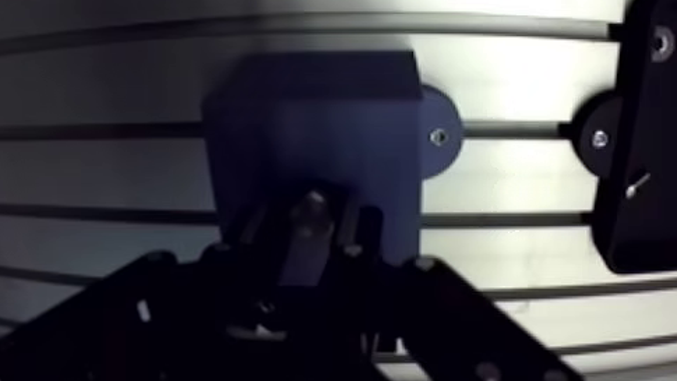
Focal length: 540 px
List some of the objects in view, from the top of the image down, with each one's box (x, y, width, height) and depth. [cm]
metal screw: [652, 27, 24, 36], 22.7 cm
metal screw: [290, 190, 45, 47], 17.2 cm

